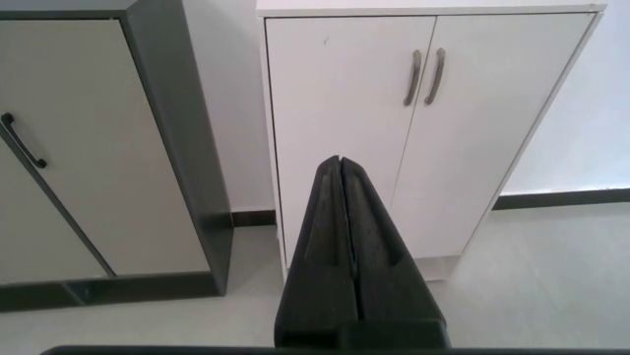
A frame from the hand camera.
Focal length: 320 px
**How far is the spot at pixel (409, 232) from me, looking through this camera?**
826 millimetres

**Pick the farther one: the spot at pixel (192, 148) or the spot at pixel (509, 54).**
the spot at pixel (192, 148)

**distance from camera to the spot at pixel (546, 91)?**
586 millimetres

